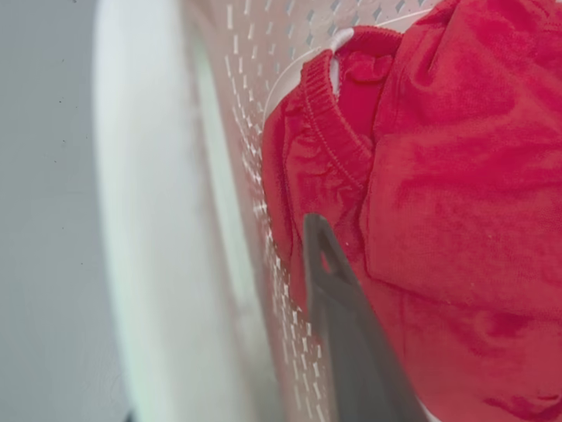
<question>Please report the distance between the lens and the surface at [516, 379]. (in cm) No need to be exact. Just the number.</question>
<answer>19</answer>
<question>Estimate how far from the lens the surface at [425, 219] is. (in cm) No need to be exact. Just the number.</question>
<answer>19</answer>
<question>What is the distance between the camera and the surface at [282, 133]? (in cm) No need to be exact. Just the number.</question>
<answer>23</answer>
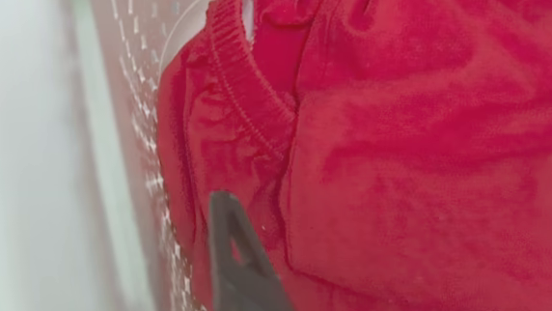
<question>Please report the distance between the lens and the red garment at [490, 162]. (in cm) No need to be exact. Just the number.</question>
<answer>20</answer>
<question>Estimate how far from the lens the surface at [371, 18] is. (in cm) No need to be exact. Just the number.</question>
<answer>22</answer>
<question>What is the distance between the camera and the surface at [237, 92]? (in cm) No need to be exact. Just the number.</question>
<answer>21</answer>
